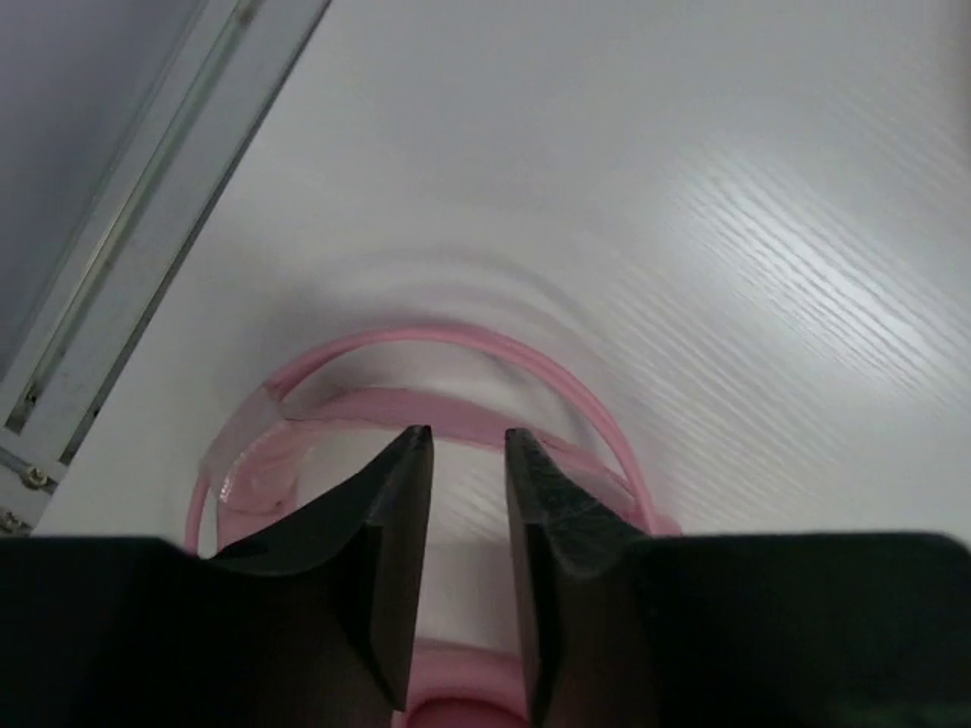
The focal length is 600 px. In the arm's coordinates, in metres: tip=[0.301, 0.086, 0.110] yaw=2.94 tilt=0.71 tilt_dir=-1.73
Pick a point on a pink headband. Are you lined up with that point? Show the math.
Pink headband: at (251, 463)
Where the gripper would land if lowered vertically: (484, 367)
Gap right in the picture ≈ -0.084 m
Gap up in the picture ≈ -0.028 m
Picture right, in the arm's axes = (cos(yaw), sin(yaw)) = (cos(2.94), sin(2.94)) = (-0.980, 0.200)
Picture up, in the arm's axes = (-sin(yaw), cos(yaw)) = (-0.200, -0.980)
Move = gap right × picture right + gap up × picture up = -0.084 × (-0.980, 0.200) + (-0.028) × (-0.200, -0.980) = (0.088, 0.011) m
Target = tip + move = (0.301, 0.086) + (0.088, 0.011) = (0.389, 0.097) m
Length of the move = √(0.088² + 0.011²) = 0.089 m
Lined up (within 0.02 m)? 0.089 ≥ 0.02, so no
